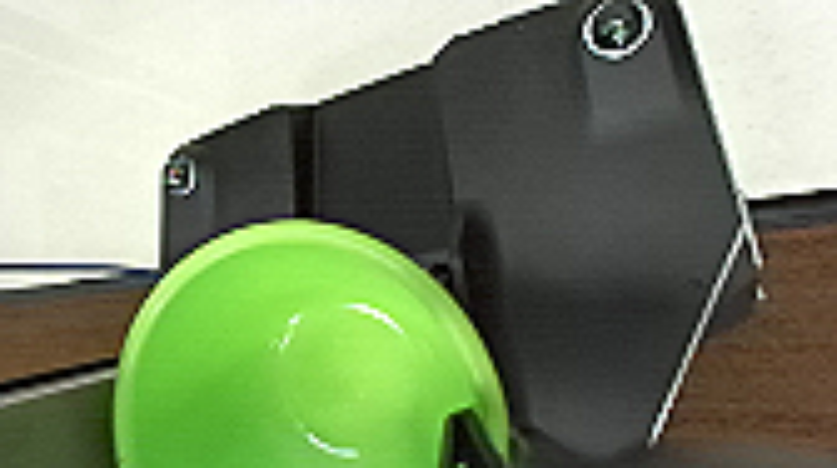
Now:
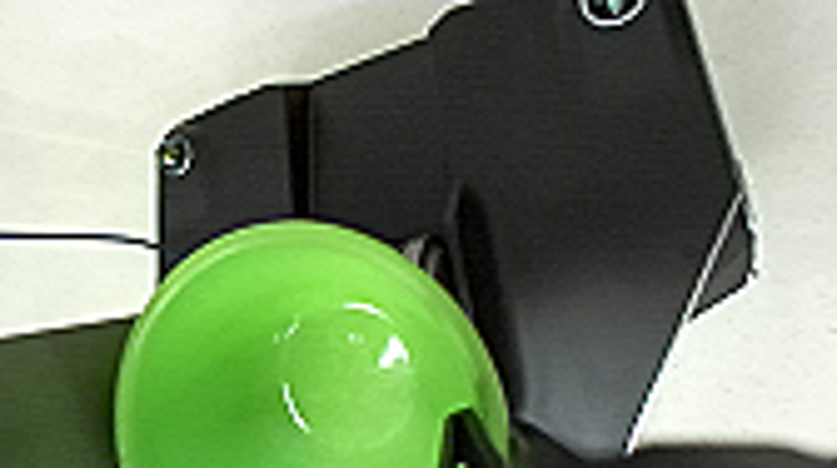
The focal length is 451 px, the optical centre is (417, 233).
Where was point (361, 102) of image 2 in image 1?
[366, 123]
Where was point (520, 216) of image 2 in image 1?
[524, 243]
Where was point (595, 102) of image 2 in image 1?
[599, 130]
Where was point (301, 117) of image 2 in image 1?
[306, 137]
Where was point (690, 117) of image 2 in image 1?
[694, 146]
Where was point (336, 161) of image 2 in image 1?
[340, 182]
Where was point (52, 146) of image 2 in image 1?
[57, 158]
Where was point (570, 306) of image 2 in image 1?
[574, 334]
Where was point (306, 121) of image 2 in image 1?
[311, 142]
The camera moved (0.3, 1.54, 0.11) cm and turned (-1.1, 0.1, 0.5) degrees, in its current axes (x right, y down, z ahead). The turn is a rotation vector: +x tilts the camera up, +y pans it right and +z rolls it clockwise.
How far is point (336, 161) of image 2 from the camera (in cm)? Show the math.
In image 1: (340, 182)
Lens distortion: small
With the camera's turn undone = (340, 182) rotated by (1.1, -0.1, -0.5) degrees = (339, 174)
Shift in y = 174 - 161 = 13 px
Pixels from centre = 174 - 233 = -59 px
Depth = (focal length * move down - pixels from centre * move ahead) / shift = (451 * 1.54 - (-59) * 0.11) / 13 = (694.54 - (-6.49)) / 13 = 701.03 / 13 = 53.9 cm
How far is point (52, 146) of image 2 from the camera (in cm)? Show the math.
In image 1: (57, 158)
Lens distortion: small
With the camera's turn undone = (57, 158) rotated by (1.1, -0.1, -0.5) degrees = (54, 152)
Shift in y = 152 - 146 = 6 px, too small to triangulate
Depth: about 113.3 cm
